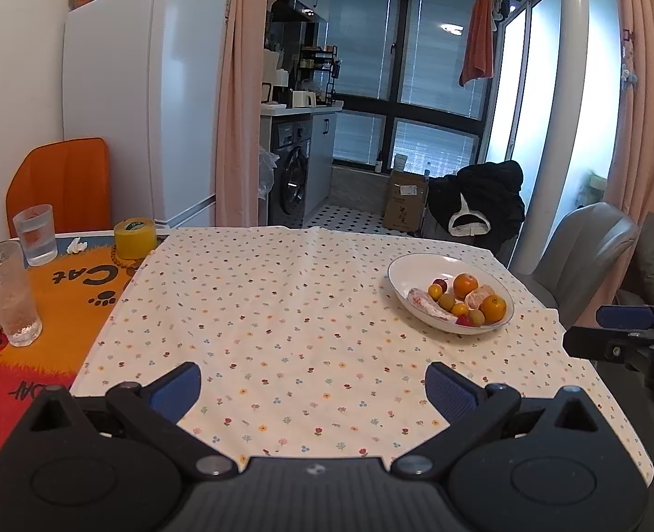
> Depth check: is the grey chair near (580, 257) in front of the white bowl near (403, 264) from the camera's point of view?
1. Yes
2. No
2
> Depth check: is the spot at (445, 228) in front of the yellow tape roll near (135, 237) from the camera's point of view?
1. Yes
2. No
2
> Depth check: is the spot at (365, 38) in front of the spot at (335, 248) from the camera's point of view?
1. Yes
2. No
2
